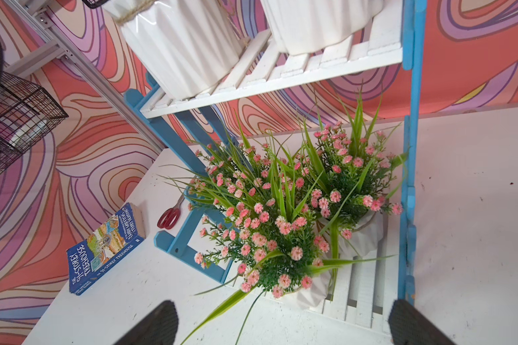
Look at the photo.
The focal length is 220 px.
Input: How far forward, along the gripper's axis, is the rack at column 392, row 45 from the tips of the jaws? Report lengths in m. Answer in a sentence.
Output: Projected onto the approach axis, the distance from the fingertips to the rack at column 392, row 45 comes to 0.095 metres.
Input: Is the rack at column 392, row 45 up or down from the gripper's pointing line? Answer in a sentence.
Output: For pointing at the rack at column 392, row 45, the required vertical shift in the gripper's frame is up.
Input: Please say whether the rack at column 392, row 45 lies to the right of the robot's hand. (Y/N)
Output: Y
